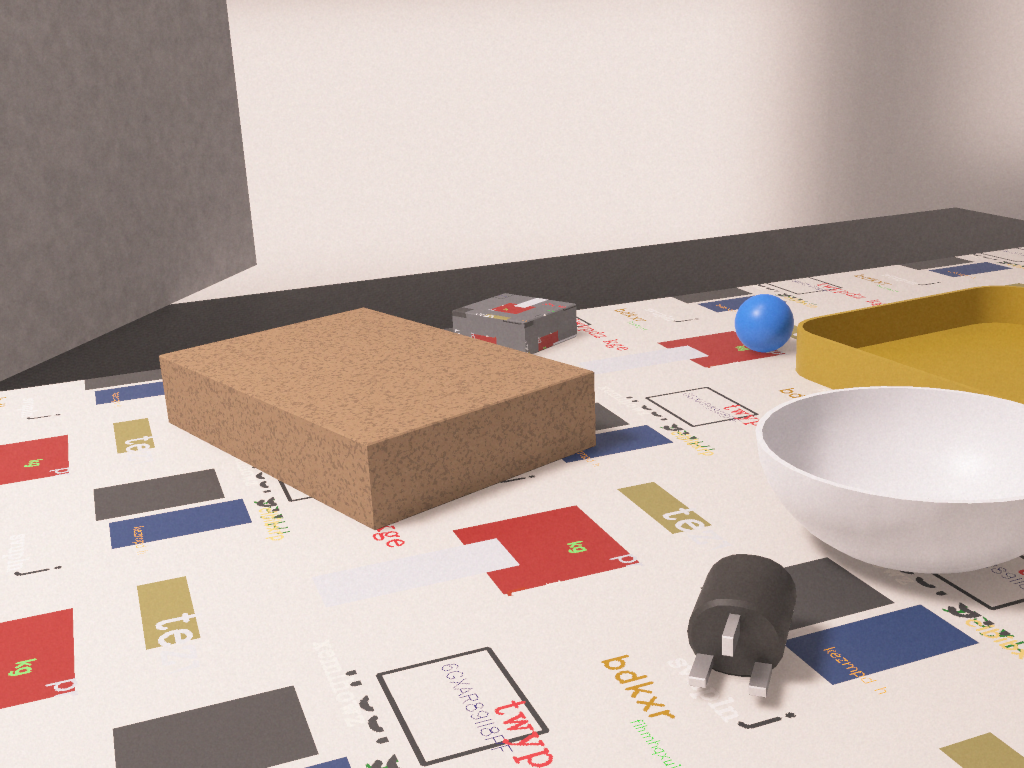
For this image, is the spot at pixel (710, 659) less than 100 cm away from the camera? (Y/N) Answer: Y
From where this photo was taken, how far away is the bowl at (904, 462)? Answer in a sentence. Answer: It's 57.8 cm away.
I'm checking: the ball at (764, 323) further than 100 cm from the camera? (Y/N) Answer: N
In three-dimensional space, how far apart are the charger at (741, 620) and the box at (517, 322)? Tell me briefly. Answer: Roughly 45.0 cm in a straight line.
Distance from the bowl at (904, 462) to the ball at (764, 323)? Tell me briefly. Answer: roughly 24.6 cm
